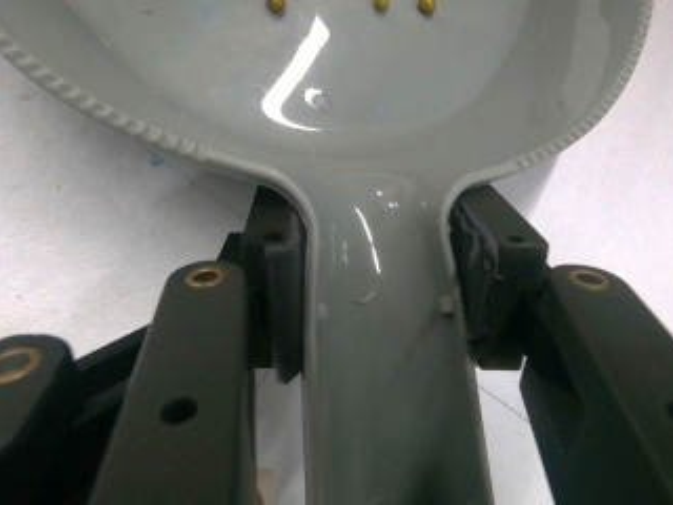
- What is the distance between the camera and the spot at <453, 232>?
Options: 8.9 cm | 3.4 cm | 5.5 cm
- 8.9 cm
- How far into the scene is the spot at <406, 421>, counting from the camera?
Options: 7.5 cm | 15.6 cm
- 7.5 cm
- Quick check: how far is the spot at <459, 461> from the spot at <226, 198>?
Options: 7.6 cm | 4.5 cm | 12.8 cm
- 7.6 cm
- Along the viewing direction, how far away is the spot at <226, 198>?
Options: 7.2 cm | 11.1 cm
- 11.1 cm
